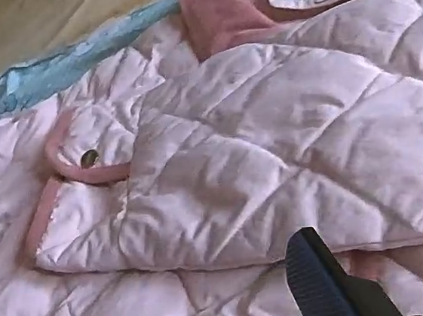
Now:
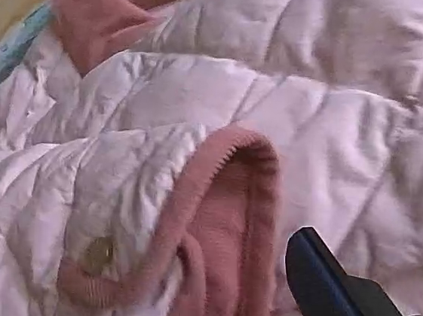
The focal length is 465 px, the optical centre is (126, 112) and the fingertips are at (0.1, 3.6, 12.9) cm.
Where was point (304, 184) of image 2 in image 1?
[419, 151]
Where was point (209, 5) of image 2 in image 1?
[345, 15]
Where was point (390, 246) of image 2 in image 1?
out of view
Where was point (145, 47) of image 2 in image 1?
[277, 40]
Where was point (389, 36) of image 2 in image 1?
out of view
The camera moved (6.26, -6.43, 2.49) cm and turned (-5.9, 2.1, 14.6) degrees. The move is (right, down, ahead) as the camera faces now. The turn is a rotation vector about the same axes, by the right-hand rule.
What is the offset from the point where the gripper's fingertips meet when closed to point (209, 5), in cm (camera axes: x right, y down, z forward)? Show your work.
In image 1: (345, 15)
Lens distortion: too large to triangulate
Estimated depth: about 24.1 cm
Right of the camera: about 4.4 cm
Down from the camera: about -5.7 cm
From the fingertips = (right, down, depth) - fingertips = (4.4, -5.7, 24.1) - (0.1, 3.6, 12.9) = (4.3, -9.3, 11.2) cm
Between the fingers? no
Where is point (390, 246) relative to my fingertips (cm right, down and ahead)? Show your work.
In image 1: out of view, so can't triangulate
Estimated depth: about 14.0 cm
Right of the camera: about 9.3 cm
Down from the camera: about 4.8 cm
From the fingertips = (right, down, depth) - fingertips = (9.3, 4.8, 14.0) - (0.1, 3.6, 12.9) = (9.2, 1.2, 1.1) cm
Between the fingers? no
